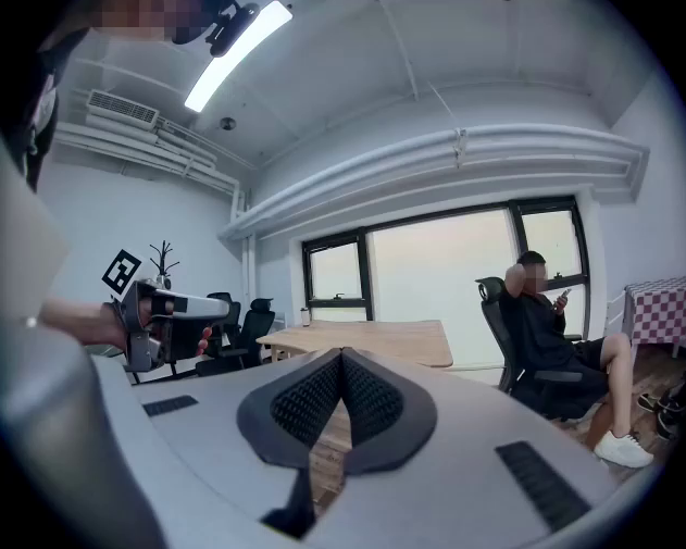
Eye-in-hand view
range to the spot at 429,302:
5.0ft
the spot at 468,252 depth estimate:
4.4ft
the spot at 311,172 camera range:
5.6ft
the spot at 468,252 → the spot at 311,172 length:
6.1ft
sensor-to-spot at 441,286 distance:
4.8ft
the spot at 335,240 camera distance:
6.5ft
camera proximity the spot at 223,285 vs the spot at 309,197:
The spot at 309,197
